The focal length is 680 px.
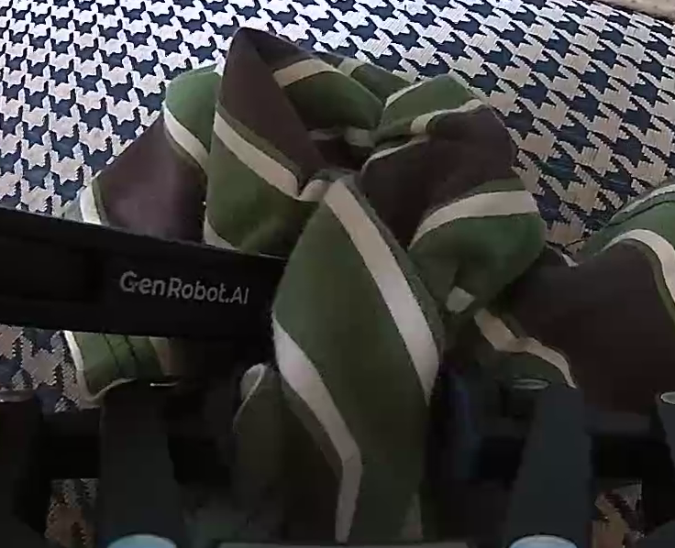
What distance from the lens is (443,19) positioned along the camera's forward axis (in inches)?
13.48

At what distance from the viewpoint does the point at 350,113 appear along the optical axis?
16.8 cm

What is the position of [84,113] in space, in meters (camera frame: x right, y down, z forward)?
(-0.131, -0.080, 0.328)

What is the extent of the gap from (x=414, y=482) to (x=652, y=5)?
0.330 metres

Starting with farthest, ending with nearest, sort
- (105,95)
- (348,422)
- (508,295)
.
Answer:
1. (105,95)
2. (508,295)
3. (348,422)

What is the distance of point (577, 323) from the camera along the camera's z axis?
0.142 m

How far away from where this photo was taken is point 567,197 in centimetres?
25.7

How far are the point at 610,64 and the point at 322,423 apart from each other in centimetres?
26.7

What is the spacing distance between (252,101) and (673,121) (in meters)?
0.206

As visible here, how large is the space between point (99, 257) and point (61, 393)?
0.426 ft

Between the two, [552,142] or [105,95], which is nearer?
[552,142]

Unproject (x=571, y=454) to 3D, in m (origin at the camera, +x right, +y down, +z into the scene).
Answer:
(0.028, 0.022, 0.077)

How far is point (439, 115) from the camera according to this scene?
15.0 cm

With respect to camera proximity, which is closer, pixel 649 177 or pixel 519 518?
pixel 519 518

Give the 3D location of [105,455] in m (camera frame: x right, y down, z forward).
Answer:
(-0.027, 0.022, 0.076)

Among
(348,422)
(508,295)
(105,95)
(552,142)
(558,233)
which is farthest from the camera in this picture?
(105,95)

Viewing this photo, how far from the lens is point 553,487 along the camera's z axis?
2.77 inches

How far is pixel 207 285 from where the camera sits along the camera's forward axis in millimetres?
130

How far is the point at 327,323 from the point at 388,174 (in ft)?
0.128

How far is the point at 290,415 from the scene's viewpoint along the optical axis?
0.116m

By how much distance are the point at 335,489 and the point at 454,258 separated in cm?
5.0

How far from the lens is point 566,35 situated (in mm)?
324

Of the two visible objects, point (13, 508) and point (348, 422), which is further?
point (348, 422)
